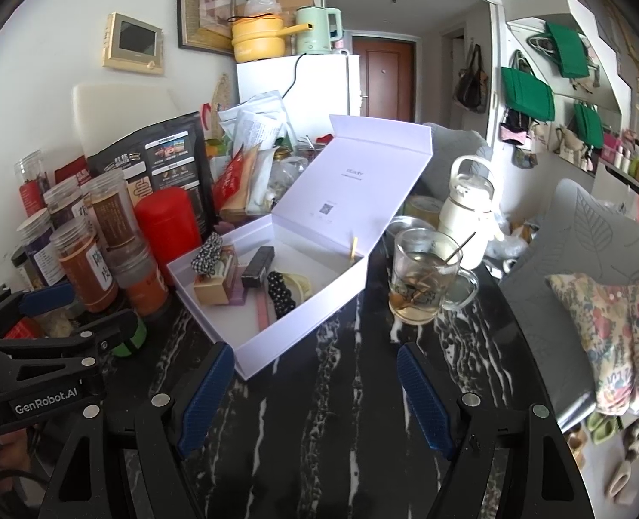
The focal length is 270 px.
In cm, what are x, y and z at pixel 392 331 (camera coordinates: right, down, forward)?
(9.8, 9.5, 33.5)

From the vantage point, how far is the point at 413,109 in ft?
10.696

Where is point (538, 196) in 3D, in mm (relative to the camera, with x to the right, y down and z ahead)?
(1856, -567, 1638)

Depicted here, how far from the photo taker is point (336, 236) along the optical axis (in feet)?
1.336

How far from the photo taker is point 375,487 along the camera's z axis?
175 millimetres

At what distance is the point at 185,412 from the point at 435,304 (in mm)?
309

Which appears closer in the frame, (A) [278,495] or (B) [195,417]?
(B) [195,417]

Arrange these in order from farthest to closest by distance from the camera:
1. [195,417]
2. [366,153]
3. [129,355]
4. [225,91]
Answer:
[225,91], [366,153], [129,355], [195,417]

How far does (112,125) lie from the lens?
15.35 inches

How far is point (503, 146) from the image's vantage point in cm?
150.5

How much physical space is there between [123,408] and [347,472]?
0.916ft

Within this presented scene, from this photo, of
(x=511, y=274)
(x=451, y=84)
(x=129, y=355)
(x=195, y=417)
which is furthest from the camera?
(x=451, y=84)

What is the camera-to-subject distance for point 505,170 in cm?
162.5

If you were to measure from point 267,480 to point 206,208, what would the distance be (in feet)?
1.581

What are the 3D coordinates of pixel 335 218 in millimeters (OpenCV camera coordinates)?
(25, -66, 424)

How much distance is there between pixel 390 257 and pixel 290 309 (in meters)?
0.223

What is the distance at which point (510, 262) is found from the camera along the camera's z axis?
1.480m

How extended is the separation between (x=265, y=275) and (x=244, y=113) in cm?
48.0

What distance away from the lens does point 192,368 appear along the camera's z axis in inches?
11.37

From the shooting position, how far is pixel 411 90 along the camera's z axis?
10.322 ft

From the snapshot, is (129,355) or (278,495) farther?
(129,355)

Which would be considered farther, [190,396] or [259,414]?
[259,414]

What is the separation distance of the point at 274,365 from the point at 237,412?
0.075m
